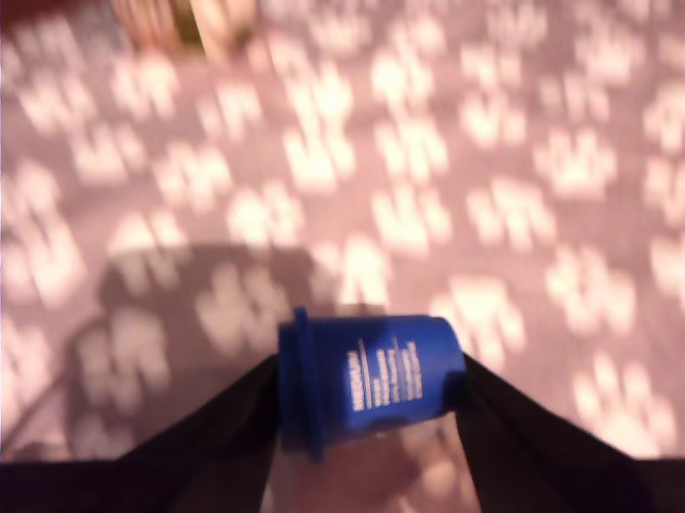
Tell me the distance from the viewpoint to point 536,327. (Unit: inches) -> roughly 6.8 in
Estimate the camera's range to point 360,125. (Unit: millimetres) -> roughly 229 mm
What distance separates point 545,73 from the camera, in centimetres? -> roughly 24.7 cm
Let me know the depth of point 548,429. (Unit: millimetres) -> roughly 85 mm
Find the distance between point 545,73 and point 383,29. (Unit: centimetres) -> roughly 9.0 cm
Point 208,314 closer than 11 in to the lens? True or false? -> true
